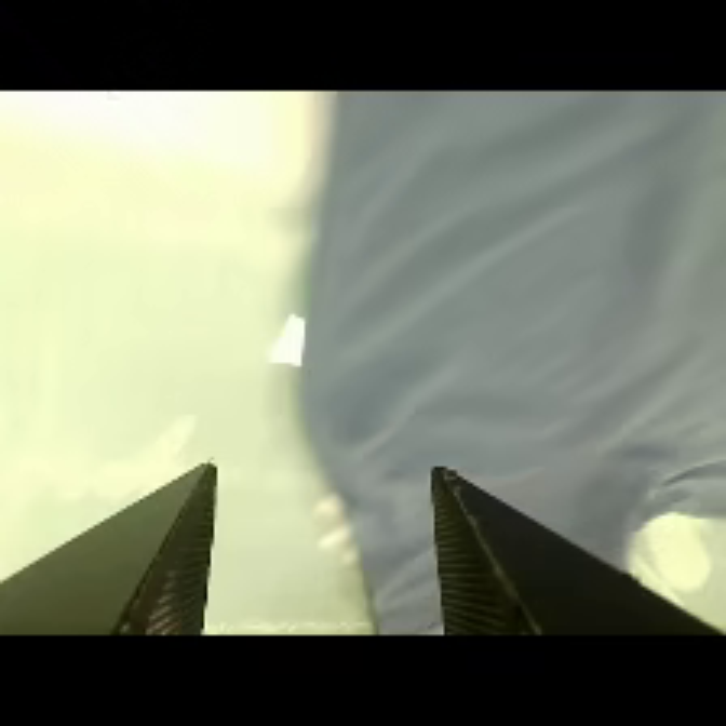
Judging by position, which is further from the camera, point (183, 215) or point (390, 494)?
point (390, 494)

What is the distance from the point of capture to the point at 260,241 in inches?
10.05

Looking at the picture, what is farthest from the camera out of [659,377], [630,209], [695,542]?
[695,542]

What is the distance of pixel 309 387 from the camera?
30.5 centimetres

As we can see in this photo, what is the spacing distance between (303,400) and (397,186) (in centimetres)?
9.5

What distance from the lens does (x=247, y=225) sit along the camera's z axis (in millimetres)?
250

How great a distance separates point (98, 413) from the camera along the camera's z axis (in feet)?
0.94

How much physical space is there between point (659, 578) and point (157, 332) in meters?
0.38

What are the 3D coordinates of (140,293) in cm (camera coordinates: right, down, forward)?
(-6.5, -2.7, 25.7)

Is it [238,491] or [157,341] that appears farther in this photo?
[238,491]

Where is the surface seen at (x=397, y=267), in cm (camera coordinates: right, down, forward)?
(2.1, -3.8, 27.7)

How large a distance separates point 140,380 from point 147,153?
3.44 inches

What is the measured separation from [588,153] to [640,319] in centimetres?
9.2

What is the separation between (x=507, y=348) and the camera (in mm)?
319

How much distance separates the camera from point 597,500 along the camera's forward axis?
0.42 m

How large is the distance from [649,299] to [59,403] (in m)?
0.24

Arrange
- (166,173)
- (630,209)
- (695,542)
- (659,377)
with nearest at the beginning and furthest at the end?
(166,173), (630,209), (659,377), (695,542)

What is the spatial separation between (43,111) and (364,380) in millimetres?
153

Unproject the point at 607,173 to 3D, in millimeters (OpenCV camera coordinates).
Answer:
(95, -71, 274)

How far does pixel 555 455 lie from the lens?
378 mm

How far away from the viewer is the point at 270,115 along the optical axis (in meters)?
0.23

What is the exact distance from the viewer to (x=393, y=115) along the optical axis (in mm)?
238

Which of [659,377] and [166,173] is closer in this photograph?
[166,173]
